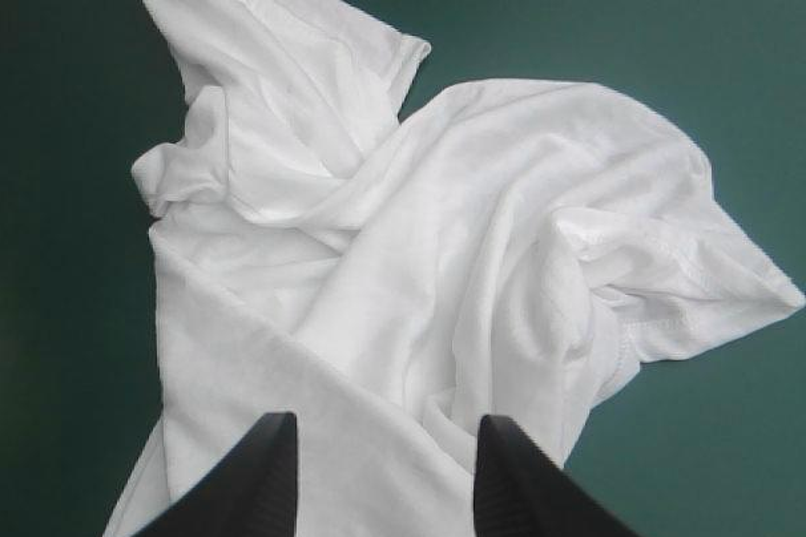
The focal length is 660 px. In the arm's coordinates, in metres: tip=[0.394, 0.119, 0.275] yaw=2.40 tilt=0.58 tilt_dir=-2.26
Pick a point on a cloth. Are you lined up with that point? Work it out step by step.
Cloth: at (378, 278)
Going straight down, the gripper lands at: (393, 445)
Gap right in the picture ≈ -0.008 m
Gap up in the picture ≈ 0.078 m
Picture right, in the arm's axes = (cos(yaw), sin(yaw)) = (cos(2.40), sin(2.40)) = (-0.737, 0.675)
Picture up, in the arm's axes = (-sin(yaw), cos(yaw)) = (-0.675, -0.737)
Move = gap right × picture right + gap up × picture up = -0.008 × (-0.737, 0.675) + 0.078 × (-0.675, -0.737) = (-0.047, -0.063) m
New position = tip + move = (0.394, 0.119) + (-0.047, -0.063) = (0.347, 0.056) m
Length of the move = √((-0.047)² + (-0.063)²) = 0.079 m
Lined up (within 0.02 m)? 0.079 ≥ 0.02, so no
